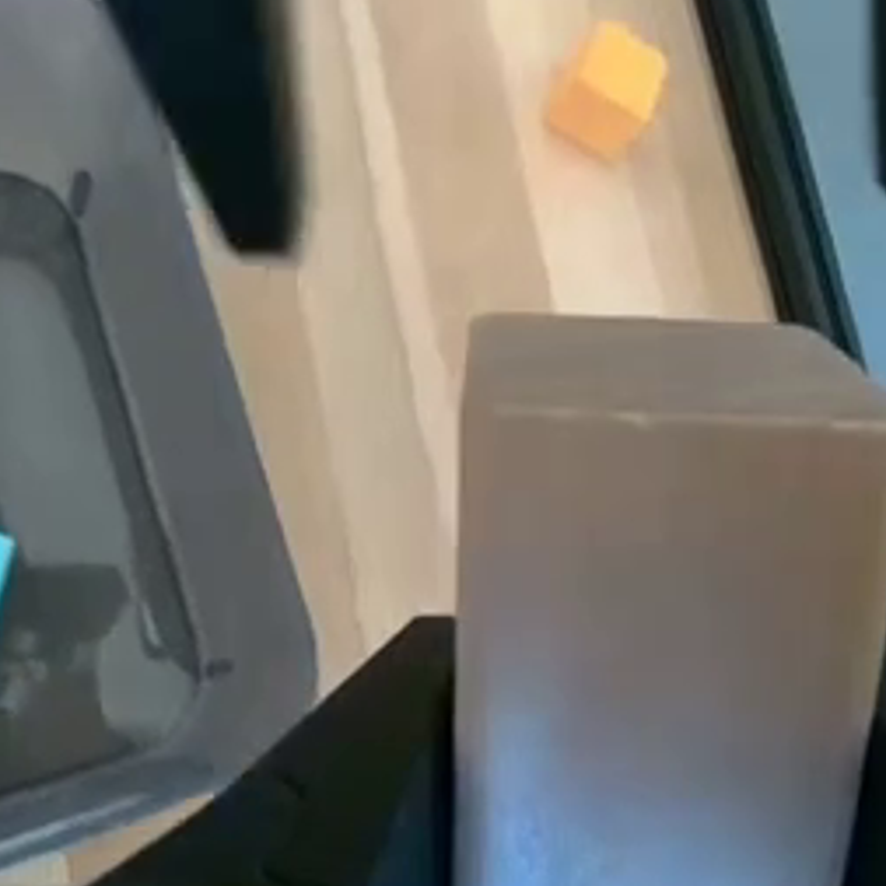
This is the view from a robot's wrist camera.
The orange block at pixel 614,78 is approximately 3 centimeters in width.
